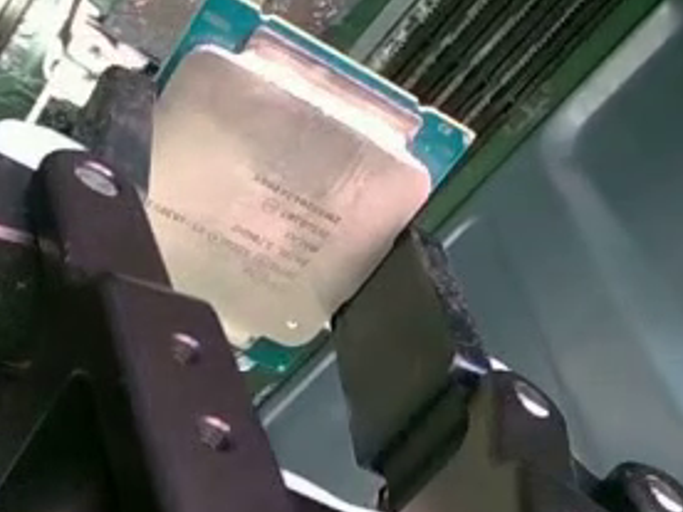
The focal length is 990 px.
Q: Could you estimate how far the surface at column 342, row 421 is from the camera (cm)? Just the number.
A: 29.4
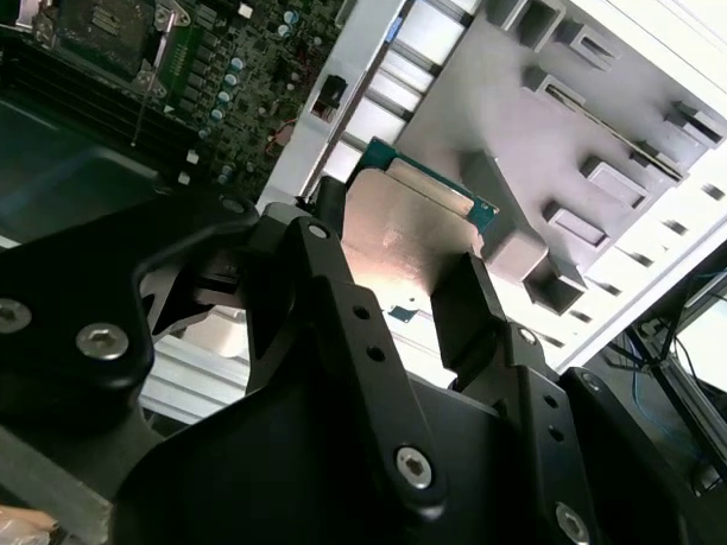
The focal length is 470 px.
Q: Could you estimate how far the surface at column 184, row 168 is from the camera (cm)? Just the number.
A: 37.0
